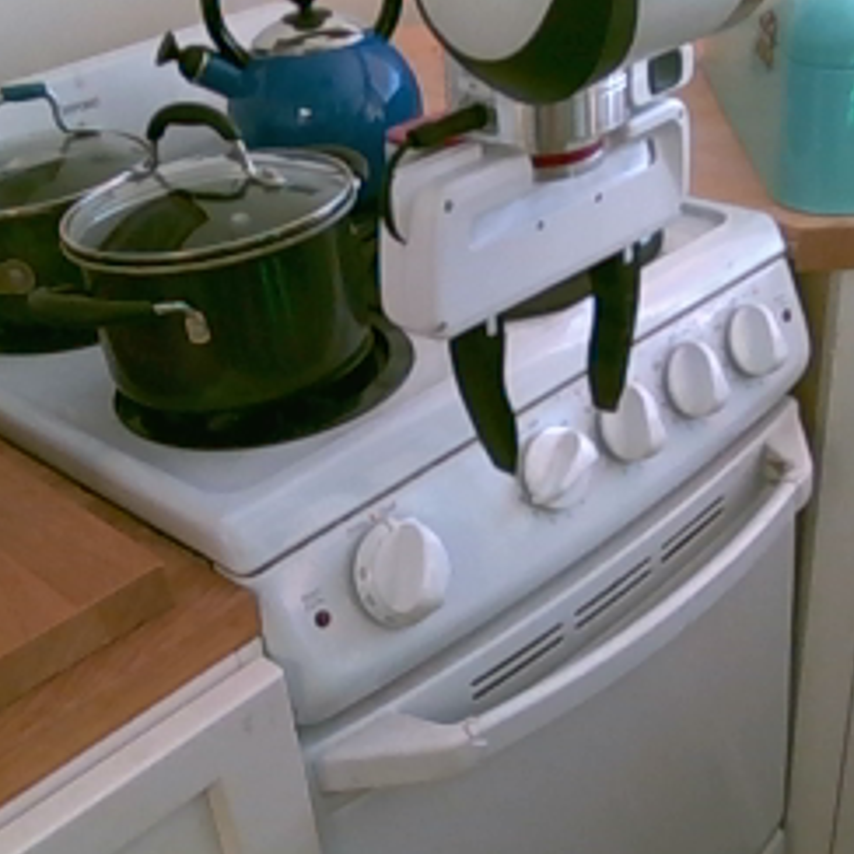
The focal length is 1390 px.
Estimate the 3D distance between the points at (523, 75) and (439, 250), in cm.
13.4
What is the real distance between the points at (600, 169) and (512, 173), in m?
0.067
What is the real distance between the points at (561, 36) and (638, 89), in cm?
17.9
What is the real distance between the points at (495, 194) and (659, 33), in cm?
14.2
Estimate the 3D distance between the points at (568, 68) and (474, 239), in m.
0.152
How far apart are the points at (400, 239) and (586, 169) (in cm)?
11.3
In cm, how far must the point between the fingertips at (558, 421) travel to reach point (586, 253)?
10.2
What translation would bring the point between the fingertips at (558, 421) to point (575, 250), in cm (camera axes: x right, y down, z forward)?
0.5, -8.2, -6.7
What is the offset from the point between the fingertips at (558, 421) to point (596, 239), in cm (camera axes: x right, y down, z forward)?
1.7, -8.9, -5.8
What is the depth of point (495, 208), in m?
0.648
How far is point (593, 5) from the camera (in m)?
0.477
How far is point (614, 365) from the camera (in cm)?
76.9
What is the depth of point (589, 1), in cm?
47.6
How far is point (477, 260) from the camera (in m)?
0.648
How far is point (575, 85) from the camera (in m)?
0.507
